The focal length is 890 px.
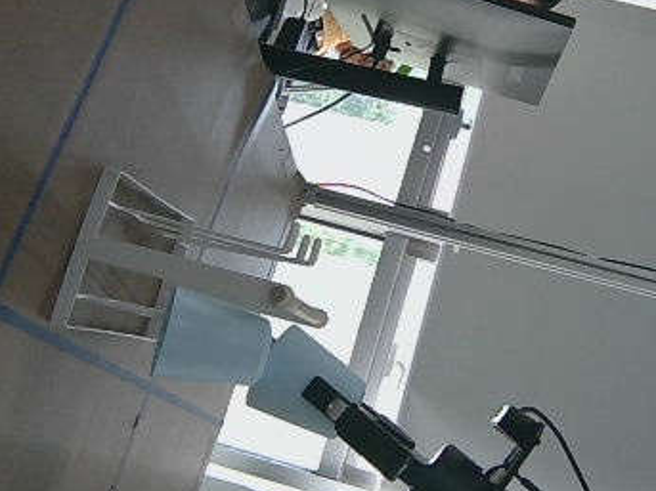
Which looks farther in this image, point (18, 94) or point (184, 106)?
point (184, 106)

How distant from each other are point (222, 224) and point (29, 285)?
436mm

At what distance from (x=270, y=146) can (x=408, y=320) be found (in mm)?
1707

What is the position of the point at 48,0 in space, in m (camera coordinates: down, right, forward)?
(-0.159, -0.180, 0.585)

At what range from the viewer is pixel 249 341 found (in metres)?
0.719

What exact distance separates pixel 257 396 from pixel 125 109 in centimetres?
26.3

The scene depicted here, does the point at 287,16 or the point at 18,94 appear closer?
the point at 18,94

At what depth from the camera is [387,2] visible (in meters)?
1.079

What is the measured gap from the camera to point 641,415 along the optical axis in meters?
2.531

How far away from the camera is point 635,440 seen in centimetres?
252.1

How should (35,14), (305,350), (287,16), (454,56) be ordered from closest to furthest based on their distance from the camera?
(35,14) < (305,350) < (454,56) < (287,16)

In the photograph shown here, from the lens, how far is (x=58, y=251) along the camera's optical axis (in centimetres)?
69.7

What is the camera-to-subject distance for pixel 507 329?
2.631m

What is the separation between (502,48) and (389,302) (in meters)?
1.776

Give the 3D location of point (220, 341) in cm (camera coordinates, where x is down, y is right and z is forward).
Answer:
(7.5, -8.3, 71.2)

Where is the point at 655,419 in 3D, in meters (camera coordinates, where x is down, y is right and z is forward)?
(0.501, 0.940, 2.524)

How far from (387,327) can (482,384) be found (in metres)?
0.373

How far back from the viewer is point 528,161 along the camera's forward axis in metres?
2.807

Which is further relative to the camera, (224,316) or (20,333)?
(224,316)

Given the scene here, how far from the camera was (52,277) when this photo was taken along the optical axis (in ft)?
2.305

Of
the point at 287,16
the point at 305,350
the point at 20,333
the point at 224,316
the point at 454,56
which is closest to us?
the point at 20,333

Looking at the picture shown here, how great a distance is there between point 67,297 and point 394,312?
2.170 m

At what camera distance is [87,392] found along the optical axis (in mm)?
829
